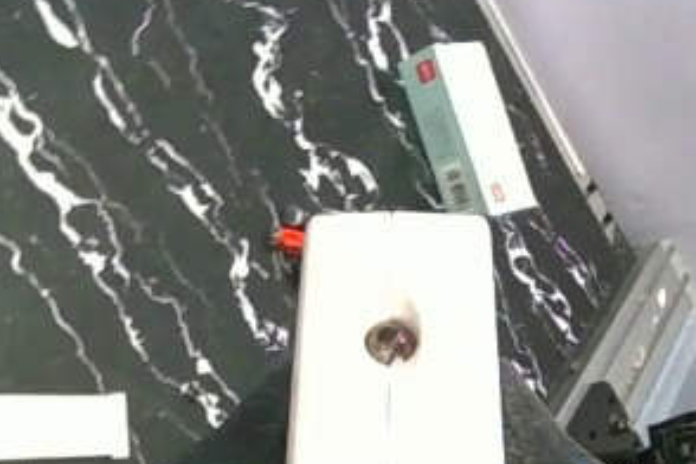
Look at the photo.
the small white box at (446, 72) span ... 11.1 centimetres
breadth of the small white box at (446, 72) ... 5.8 centimetres
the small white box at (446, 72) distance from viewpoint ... 63.1 centimetres
